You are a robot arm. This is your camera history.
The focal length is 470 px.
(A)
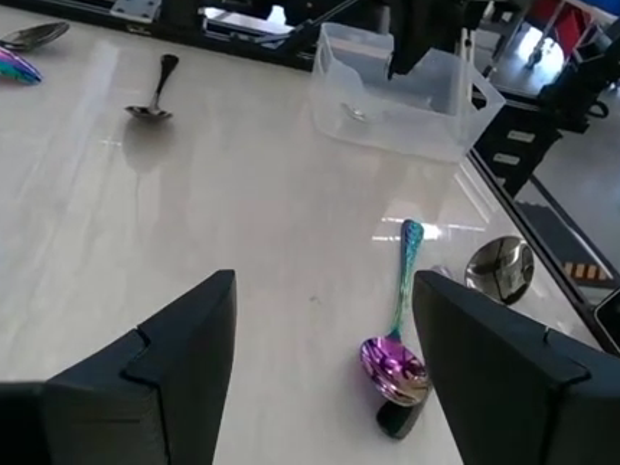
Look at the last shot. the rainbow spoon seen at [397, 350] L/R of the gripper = right
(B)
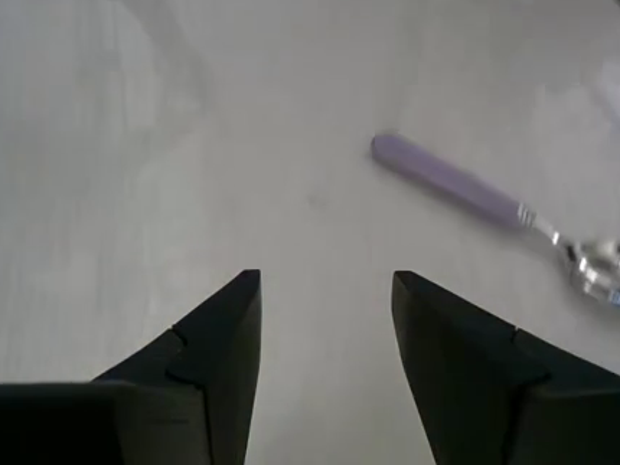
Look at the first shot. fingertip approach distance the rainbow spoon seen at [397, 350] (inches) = 5.5
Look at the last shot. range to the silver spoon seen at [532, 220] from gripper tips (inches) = 7.3
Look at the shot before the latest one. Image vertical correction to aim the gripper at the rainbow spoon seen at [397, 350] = down
